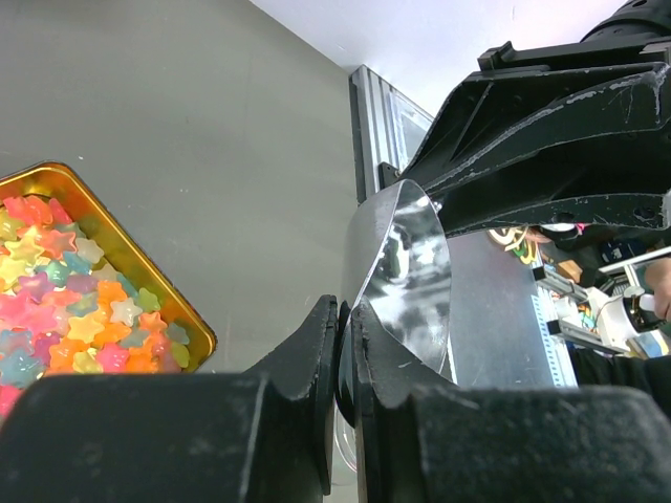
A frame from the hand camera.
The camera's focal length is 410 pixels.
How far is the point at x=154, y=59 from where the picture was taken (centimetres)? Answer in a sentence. Relative to the camera, the point at x=154, y=59 sits at a depth of 41.9 cm.
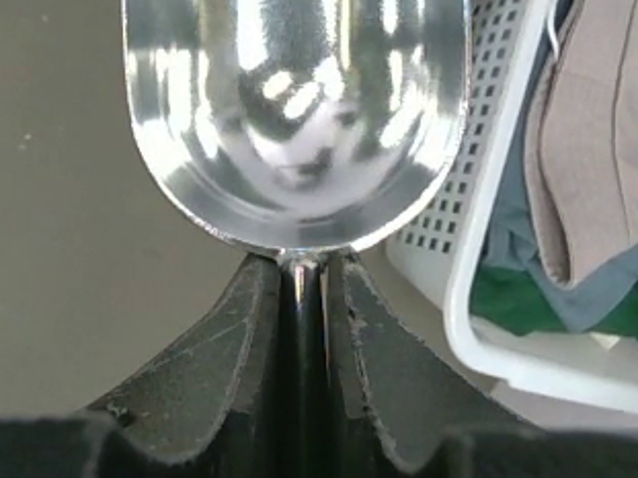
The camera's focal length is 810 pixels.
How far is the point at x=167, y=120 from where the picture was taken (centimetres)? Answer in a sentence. Relative to the camera, the point at x=167, y=120 sits at a depth of 13.1 cm.
